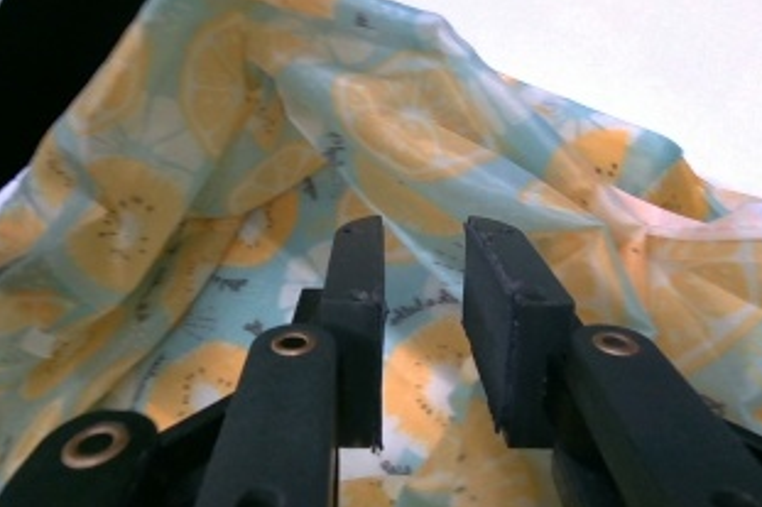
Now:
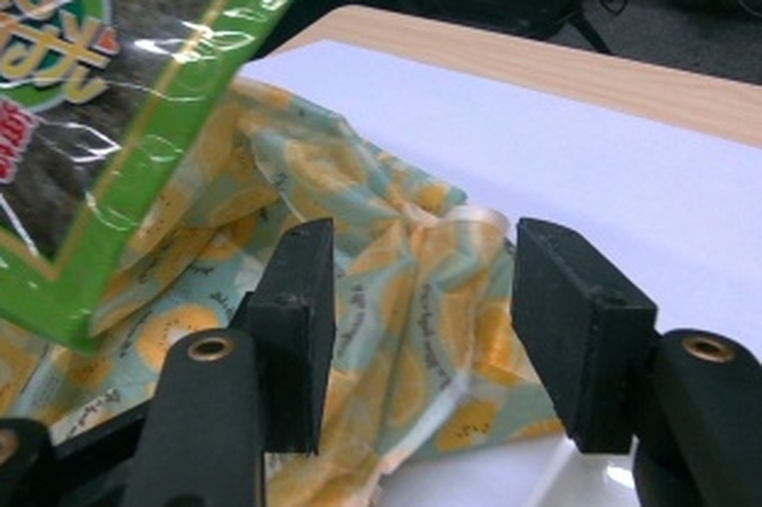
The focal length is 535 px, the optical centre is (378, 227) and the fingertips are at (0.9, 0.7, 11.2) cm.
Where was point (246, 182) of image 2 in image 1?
[275, 144]
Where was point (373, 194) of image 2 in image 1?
[528, 175]
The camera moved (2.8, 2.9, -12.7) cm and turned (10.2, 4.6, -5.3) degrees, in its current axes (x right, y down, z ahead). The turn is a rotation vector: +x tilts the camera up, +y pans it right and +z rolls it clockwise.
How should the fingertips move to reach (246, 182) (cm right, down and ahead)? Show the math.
Same point in image 1: (275, 144)
Lens distortion: small
Corrected for the turn = (275, 144) rotated by (-10.2, -4.6, 5.3) degrees = (235, 228)
Parallax in y = 228 - 182 = 46 px
Pixels from centre = 228 - 227 = 1 px
Depth = (focal length · move down - pixels from centre · move ahead) / parallax = (535 · 2.9 - 1 · (-12.7)) / 46 = (1551.5 - (-12.7)) / 46 = 1564.2 / 46 = 34.0 cm
Right of the camera = (x - centre x) · depth / focal length = (246 - 378) · 34.0 / 535 = -8.4 cm
Down from the camera = (y - centre y) · depth / focal length = (182 - 227) · 34.0 / 535 = -2.9 cm
Offset = (right, down, depth) - fingertips = (-8.4, -2.9, 34.0) - (0.9, 0.7, 11.2) = (-9.3, -3.6, 22.8) cm
Would closing now pinch that exact spot? no
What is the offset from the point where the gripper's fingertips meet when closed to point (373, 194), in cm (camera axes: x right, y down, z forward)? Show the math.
Same point in image 1: (528, 175)
Lens distortion: small
Corrected for the turn = (528, 175) rotated by (-10.2, -4.6, 5.3) degrees = (482, 282)
Parallax in x = 482 - 373 = 109 px
Pixels from centre = 482 - 378 = 104 px
Depth = (focal length · move right - pixels from centre · move ahead) / parallax = (535 · 2.8 - 104 · (-12.7)) / 109 = (1498 - (-1320.8)) / 109 = 2818.8 / 109 = 25.9 cm
Right of the camera = (x - centre x) · depth / focal length = (373 - 378) · 25.9 / 535 = -0.2 cm
Down from the camera = (y - centre y) · depth / focal length = (194 - 227) · 25.9 / 535 = -1.6 cm
Offset = (right, down, depth) - fingertips = (-0.2, -1.6, 25.9) - (0.9, 0.7, 11.2) = (-1.1, -2.3, 14.7) cm
Would closing now pinch that exact spot? no
